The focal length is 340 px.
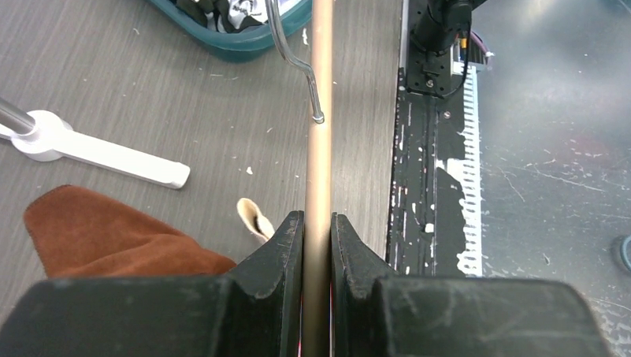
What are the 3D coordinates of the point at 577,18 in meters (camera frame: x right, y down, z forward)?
(0.481, -0.293, 0.615)

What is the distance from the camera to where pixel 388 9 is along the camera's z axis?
570mm

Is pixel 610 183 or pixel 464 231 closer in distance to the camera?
pixel 464 231

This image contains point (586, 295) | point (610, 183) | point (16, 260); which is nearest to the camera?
point (16, 260)

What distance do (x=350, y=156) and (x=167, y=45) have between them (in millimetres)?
313

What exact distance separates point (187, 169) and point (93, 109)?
6.43 inches

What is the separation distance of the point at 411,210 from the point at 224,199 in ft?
0.81

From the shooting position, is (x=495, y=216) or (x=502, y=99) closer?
(x=495, y=216)

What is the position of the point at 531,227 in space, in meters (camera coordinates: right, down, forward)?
(0.302, 0.068, 0.470)

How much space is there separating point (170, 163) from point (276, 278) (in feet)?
1.26

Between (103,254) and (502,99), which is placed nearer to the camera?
(103,254)

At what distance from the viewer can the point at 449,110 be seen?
1.693 feet

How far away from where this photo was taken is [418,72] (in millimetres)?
523

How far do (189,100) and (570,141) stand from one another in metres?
0.58

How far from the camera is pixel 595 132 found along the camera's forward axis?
53.6cm

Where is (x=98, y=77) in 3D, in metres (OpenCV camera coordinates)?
(-0.299, -0.139, 0.468)

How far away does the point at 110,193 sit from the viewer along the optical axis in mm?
421

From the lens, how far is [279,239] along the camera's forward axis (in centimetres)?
10.8

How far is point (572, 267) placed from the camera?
45.7cm

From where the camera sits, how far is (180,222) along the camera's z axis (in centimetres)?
42.0

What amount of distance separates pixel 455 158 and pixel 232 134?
1.045 feet

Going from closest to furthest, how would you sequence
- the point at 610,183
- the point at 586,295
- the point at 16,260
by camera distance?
the point at 16,260, the point at 586,295, the point at 610,183

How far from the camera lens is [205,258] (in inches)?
14.47
